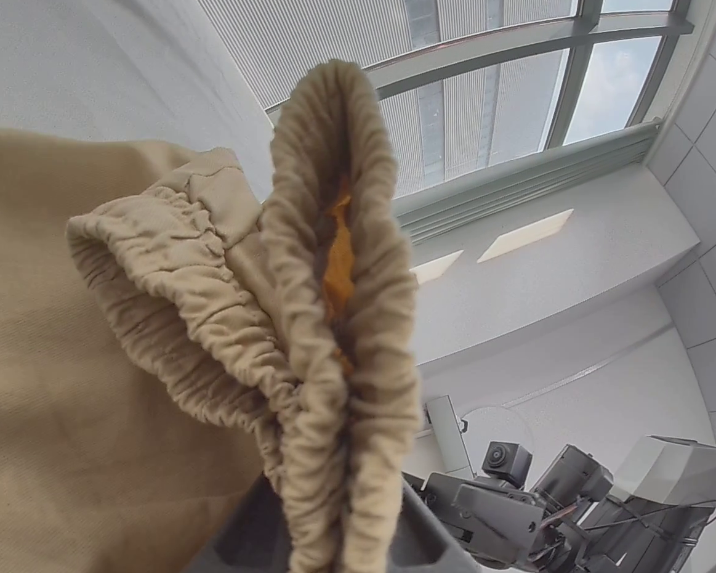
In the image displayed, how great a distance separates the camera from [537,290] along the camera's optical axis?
1.925m

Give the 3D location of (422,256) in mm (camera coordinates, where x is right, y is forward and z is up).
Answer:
(435, 2152, 205)

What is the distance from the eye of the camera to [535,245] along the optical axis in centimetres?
201.4

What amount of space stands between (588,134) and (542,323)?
4.420ft

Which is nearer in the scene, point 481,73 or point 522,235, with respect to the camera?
point 481,73

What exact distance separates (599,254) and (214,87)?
235.5 cm

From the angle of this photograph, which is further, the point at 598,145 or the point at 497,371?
the point at 497,371

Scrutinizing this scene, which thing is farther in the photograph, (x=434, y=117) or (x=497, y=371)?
(x=497, y=371)

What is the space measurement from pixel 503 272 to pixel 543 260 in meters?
0.295

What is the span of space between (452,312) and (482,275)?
316 millimetres

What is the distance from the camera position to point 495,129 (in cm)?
157.5

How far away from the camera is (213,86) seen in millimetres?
560

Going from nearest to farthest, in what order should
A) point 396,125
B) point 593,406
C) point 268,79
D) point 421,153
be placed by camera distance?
point 268,79 → point 396,125 → point 421,153 → point 593,406

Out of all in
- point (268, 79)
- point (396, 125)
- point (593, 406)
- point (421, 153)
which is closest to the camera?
point (268, 79)

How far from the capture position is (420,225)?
1.955 metres

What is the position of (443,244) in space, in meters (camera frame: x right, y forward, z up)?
(0.582, 2.134, 0.283)

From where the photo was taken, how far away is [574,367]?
7.713 feet

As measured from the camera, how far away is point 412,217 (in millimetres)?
1864

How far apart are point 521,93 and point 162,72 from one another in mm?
1664

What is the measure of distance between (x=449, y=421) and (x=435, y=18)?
2269 mm

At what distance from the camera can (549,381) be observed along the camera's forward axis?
2358 millimetres

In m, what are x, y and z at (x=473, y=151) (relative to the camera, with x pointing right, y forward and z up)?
(0.668, 1.692, 0.756)

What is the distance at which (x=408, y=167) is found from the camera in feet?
5.404
